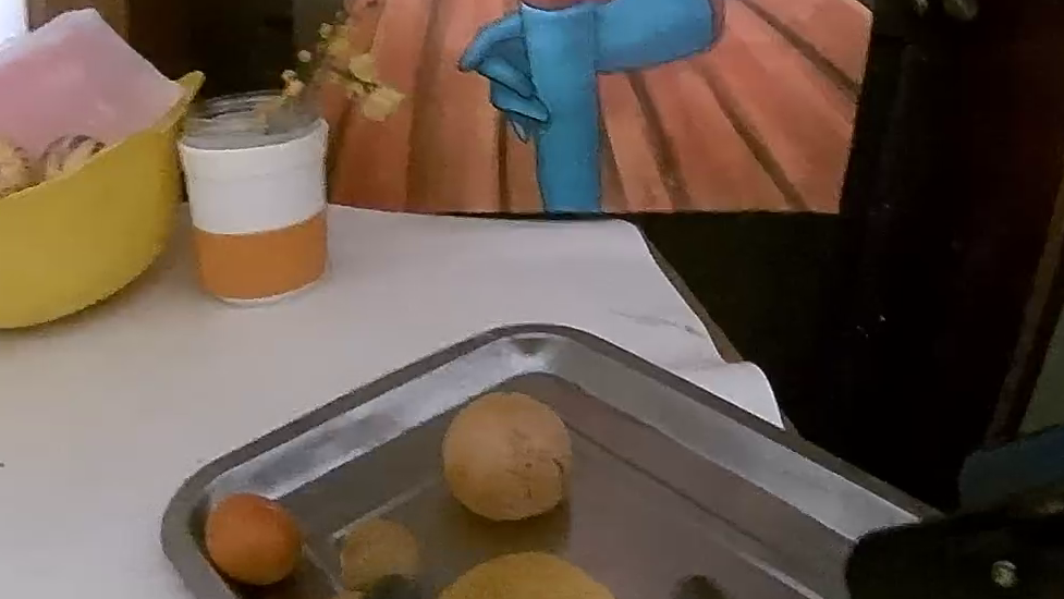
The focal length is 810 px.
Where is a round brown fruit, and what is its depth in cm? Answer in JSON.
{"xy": [510, 450], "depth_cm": 27.0}
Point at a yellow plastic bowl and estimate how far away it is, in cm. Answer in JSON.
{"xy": [68, 243], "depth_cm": 35.9}
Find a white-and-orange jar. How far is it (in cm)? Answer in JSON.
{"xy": [249, 150], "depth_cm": 38.1}
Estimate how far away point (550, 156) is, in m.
0.793
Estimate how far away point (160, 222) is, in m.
0.417
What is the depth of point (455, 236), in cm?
52.7
